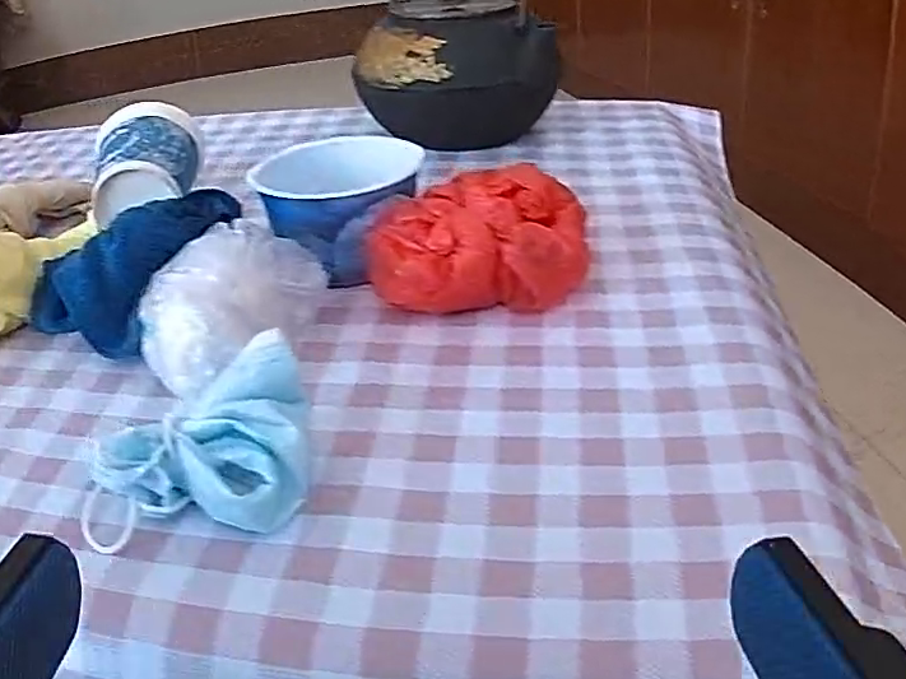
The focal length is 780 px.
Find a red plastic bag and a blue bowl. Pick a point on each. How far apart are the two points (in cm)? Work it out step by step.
Red plastic bag: pixel (483, 238), depth ≈ 32.4 cm
Blue bowl: pixel (328, 215), depth ≈ 35.0 cm
Gap in the image plane ≈ 6.9 cm
Depth gap = 35.0 - 32.4 = 2.6 cm
Straight-line distance = √(gap in the image plane² + depth gap²) = √(6.9² + 2.6²) = 7.4 cm
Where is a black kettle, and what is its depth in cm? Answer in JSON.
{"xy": [461, 71], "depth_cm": 47.6}
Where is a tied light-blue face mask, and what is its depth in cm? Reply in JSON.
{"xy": [228, 451], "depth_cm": 24.3}
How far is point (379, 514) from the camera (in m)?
0.244
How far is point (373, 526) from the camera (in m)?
0.239
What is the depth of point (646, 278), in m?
0.357
